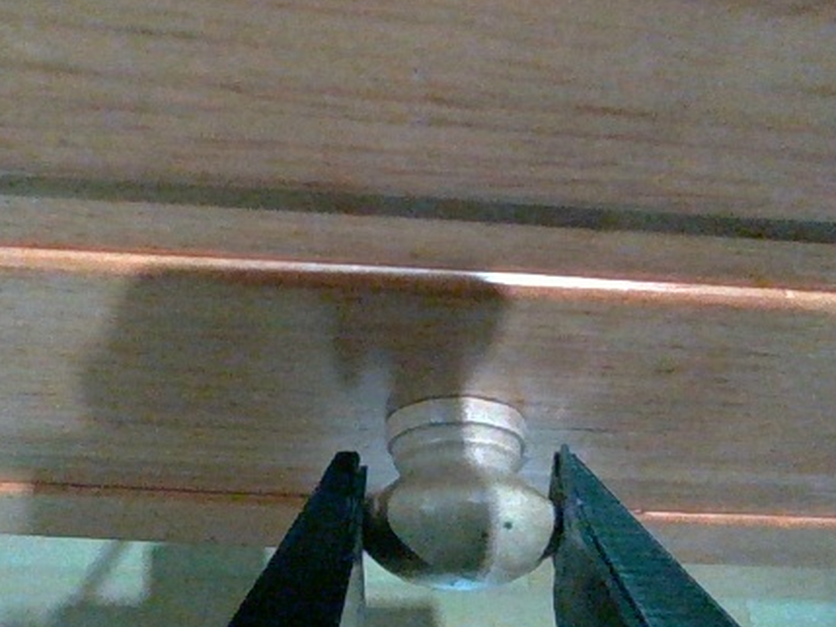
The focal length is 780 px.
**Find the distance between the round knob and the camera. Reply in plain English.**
The round knob has a depth from the camera of 9 cm.

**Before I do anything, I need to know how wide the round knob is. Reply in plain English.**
Edge to edge, the round knob spans 2 cm.

